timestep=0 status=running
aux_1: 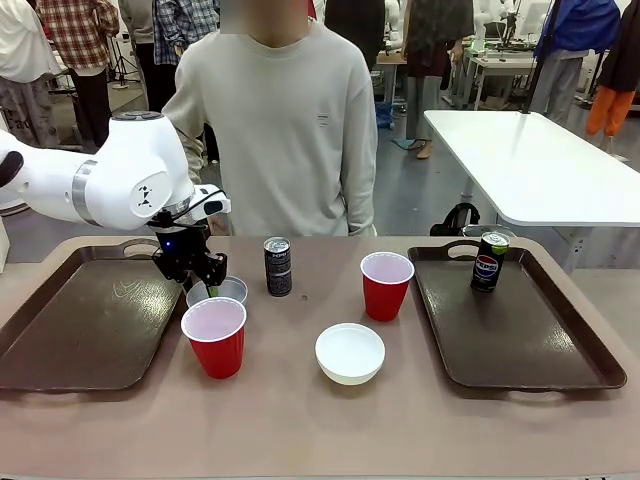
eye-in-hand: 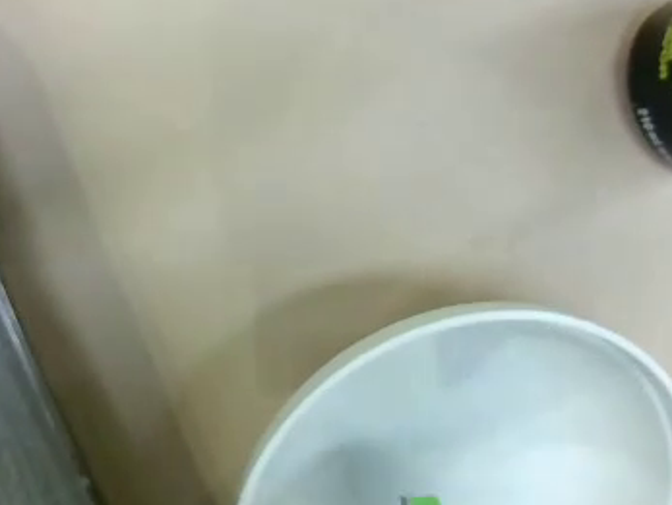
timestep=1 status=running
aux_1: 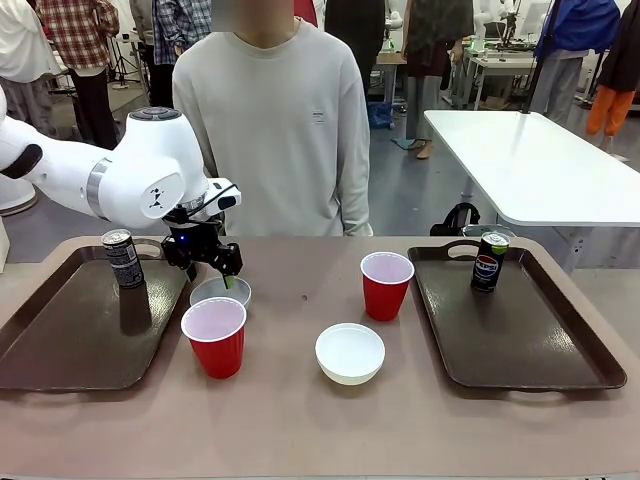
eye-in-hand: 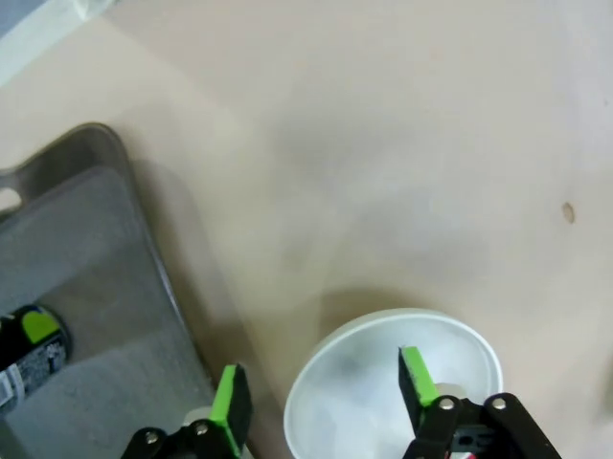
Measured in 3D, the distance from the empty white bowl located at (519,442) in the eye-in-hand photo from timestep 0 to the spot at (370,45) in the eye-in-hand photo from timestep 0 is 110 mm.
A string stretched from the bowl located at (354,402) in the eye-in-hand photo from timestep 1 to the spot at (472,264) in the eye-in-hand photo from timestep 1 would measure 110 mm.
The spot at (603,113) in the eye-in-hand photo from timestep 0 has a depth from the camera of 192 mm.
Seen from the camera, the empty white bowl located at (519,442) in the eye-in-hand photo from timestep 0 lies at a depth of 179 mm.
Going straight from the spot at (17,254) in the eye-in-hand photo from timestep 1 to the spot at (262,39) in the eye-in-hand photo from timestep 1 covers 190 mm.
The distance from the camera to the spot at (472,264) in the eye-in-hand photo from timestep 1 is 198 mm.
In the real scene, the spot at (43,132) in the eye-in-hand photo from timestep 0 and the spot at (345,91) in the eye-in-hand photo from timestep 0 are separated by 75 mm, point to point.
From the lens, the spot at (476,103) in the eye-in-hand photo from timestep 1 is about 185 mm away.
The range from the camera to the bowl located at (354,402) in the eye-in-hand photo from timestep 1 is 183 mm.
